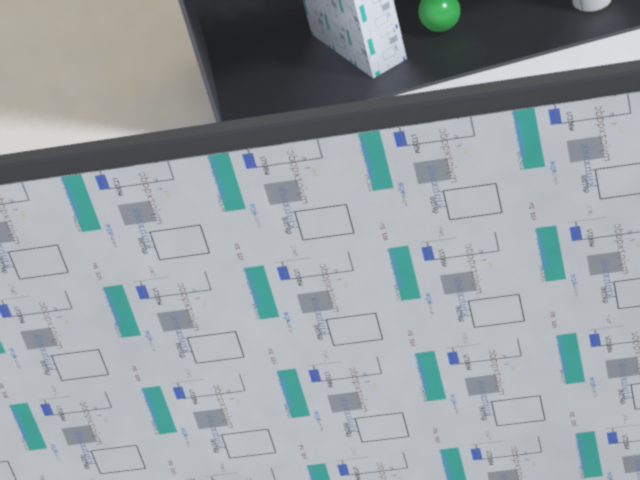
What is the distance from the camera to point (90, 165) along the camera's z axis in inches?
30.88

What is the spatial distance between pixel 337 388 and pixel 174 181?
125mm

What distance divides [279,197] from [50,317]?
0.114 metres

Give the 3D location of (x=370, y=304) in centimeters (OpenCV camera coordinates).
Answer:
(2.0, 2.6, 82.5)

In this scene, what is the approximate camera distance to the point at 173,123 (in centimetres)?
284.6

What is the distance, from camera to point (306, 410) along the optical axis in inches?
34.09

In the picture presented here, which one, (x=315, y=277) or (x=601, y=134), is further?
(x=315, y=277)

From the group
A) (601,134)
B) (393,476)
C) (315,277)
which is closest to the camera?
(601,134)

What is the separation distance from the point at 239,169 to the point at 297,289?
0.064m

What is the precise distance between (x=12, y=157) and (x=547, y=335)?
0.223 m

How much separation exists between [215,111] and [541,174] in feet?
6.543

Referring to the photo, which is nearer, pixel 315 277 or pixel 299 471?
pixel 315 277

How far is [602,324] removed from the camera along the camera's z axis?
2.714ft

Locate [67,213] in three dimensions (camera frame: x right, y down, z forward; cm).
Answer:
(-9.7, -1.0, 80.0)

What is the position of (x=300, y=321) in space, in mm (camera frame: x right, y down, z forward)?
(-8, 33, 833)

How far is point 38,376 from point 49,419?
0.084ft

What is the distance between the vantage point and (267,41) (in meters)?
2.935

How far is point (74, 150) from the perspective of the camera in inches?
30.84

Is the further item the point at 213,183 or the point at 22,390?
the point at 22,390

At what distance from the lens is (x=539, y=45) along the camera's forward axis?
2790mm

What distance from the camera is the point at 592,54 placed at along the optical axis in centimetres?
276.0

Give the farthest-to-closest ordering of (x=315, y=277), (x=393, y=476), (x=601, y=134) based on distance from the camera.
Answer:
(x=393, y=476) → (x=315, y=277) → (x=601, y=134)

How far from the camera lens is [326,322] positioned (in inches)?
32.77
